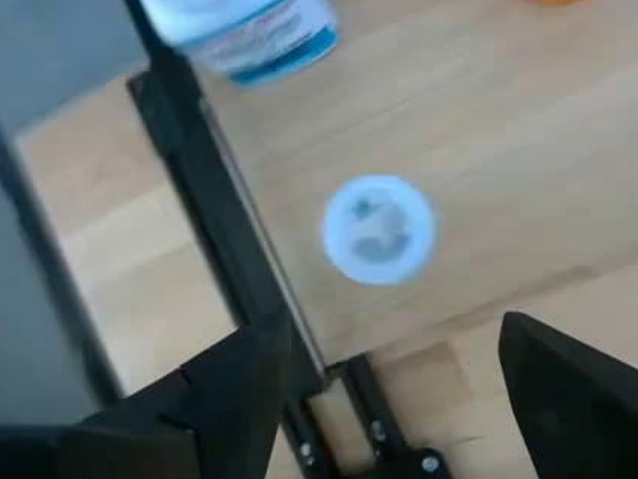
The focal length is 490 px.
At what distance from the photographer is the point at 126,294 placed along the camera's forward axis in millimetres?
386

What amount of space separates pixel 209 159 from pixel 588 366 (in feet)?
0.514

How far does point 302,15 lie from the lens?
0.494 feet

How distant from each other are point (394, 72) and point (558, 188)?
0.074 meters

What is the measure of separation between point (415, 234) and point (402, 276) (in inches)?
0.69

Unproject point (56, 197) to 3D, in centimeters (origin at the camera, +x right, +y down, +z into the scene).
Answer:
(-20.0, -3.2, 39.0)

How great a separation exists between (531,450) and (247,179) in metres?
0.146

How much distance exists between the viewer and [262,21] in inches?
5.65

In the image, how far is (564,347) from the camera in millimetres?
81

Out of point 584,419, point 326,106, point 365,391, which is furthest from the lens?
point 365,391

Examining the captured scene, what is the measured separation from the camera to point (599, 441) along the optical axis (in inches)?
2.64

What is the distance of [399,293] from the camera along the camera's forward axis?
0.191 meters

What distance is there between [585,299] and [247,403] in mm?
298

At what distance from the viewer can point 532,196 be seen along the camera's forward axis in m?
0.176

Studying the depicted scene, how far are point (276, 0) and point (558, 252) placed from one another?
12.8 centimetres

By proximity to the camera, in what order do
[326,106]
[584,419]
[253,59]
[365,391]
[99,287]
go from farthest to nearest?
[99,287]
[365,391]
[326,106]
[253,59]
[584,419]

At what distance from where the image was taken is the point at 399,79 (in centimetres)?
18.3

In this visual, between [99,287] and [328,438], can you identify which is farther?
[99,287]

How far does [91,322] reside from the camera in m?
0.402

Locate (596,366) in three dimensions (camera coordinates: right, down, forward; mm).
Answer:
(44, 20, 74)

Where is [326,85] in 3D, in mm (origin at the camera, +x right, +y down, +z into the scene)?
(3, -59, 189)

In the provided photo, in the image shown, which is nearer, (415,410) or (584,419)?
(584,419)
